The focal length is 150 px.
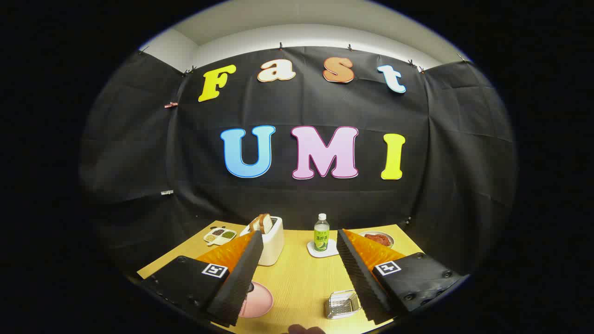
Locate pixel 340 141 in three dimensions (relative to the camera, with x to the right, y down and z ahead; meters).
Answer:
(0.202, -0.187, 0.743)

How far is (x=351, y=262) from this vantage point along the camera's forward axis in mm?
93

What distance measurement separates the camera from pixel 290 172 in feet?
2.57

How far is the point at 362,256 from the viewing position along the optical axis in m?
0.09

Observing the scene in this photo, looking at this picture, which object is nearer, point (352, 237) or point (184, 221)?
point (352, 237)

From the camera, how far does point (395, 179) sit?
0.76m

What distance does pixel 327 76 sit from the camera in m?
0.71

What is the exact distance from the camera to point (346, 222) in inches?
31.93

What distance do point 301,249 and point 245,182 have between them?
50.0 cm

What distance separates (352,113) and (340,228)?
743 mm

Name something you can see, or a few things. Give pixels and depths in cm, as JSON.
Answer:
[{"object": "divided dish", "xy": [219, 236], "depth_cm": 66.2}, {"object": "white toaster", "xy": [273, 244], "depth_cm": 48.9}, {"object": "wooden table", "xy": [301, 278], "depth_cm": 41.0}, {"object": "white coaster", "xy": [323, 250], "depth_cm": 56.0}]

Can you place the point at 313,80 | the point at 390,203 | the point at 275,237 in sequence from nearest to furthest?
the point at 275,237 < the point at 313,80 < the point at 390,203

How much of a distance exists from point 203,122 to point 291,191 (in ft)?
2.43

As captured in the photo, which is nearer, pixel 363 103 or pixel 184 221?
pixel 363 103

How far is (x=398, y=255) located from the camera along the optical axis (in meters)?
0.08

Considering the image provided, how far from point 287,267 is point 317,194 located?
17.67 inches

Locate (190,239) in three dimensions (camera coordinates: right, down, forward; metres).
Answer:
(-0.603, 0.416, 0.589)

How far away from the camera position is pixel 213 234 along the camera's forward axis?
675mm
